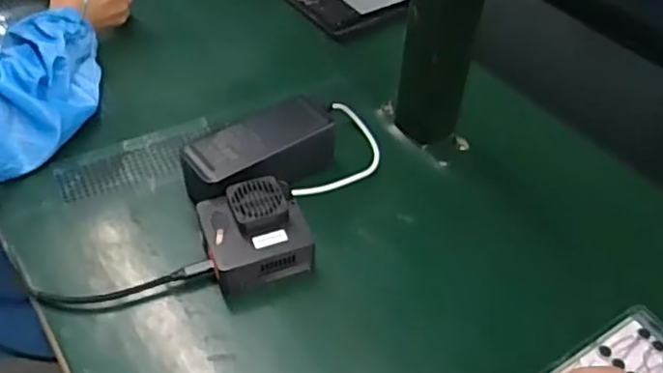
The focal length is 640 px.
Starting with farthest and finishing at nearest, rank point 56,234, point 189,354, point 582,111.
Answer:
point 582,111, point 56,234, point 189,354

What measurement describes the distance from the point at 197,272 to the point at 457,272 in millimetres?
206

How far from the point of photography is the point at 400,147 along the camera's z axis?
597 mm

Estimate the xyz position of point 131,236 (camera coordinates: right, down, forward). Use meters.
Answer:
(-0.166, 0.041, 0.530)

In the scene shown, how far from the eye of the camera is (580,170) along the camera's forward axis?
1.935 feet

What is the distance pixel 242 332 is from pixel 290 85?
0.294 meters

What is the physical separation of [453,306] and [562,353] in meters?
0.083

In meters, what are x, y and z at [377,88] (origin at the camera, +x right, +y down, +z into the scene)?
(0.047, -0.101, 0.656)

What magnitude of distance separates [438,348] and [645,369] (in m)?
0.143

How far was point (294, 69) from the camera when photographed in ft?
2.262

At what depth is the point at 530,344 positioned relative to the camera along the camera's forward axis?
0.463 metres

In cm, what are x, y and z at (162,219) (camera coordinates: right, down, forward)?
(-14.4, 2.8, 54.3)

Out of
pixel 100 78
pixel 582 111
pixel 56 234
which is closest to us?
pixel 56 234

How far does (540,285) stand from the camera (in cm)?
51.5

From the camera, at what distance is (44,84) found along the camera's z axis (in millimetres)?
571

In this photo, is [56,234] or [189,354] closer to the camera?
[189,354]

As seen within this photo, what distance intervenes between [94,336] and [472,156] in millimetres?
357

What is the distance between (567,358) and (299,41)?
446 millimetres

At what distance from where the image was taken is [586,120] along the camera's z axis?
3.026ft

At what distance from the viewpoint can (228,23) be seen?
0.762 meters

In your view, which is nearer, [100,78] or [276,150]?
[276,150]

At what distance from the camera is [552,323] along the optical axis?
48.2 cm

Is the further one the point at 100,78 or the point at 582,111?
the point at 582,111
